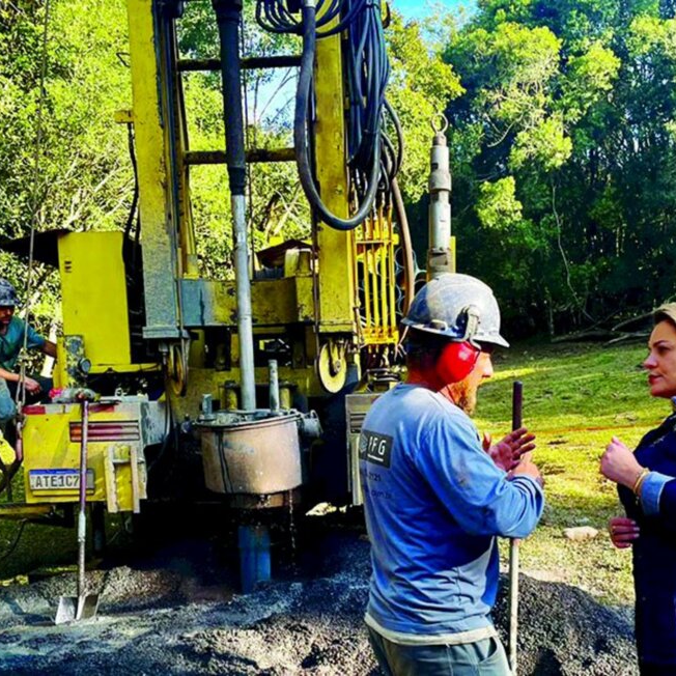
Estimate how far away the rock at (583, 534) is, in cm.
625.4
